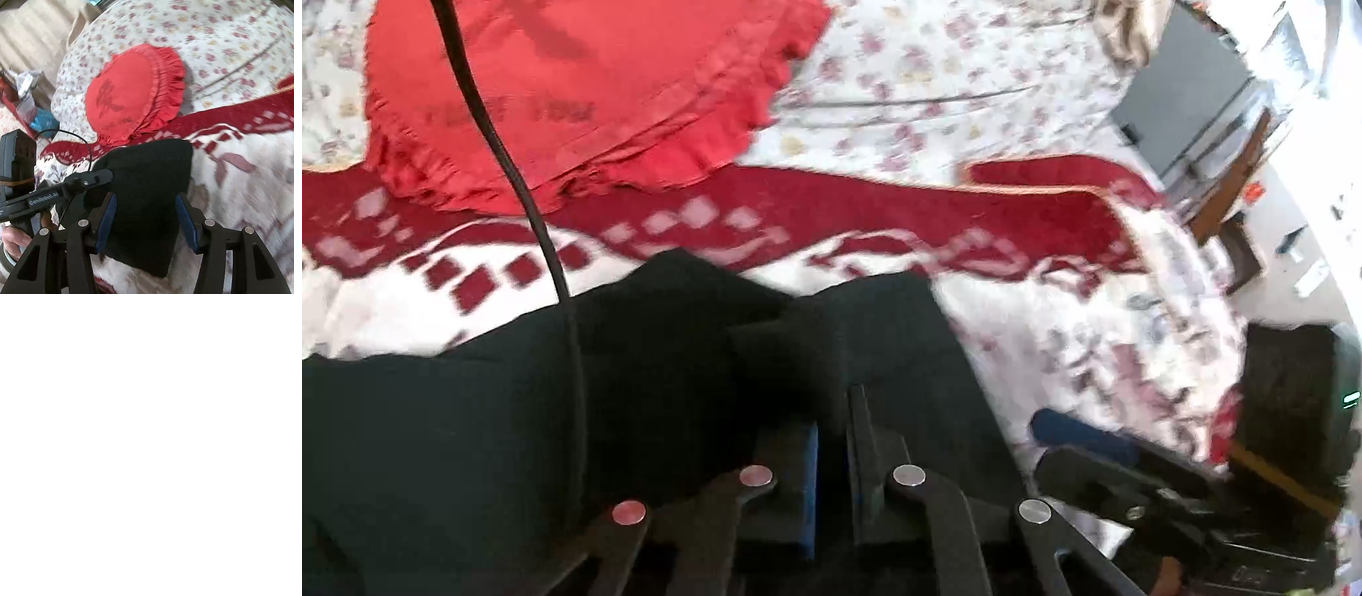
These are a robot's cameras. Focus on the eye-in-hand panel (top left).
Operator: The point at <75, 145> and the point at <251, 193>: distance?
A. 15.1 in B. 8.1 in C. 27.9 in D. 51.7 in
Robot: C
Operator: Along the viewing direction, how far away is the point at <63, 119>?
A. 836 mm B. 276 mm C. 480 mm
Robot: A
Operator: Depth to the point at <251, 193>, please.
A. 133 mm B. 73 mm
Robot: A
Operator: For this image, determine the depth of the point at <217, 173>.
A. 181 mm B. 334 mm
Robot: A
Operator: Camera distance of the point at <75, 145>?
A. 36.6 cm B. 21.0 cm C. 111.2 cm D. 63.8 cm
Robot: D
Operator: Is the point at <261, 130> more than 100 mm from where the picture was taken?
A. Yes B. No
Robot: A
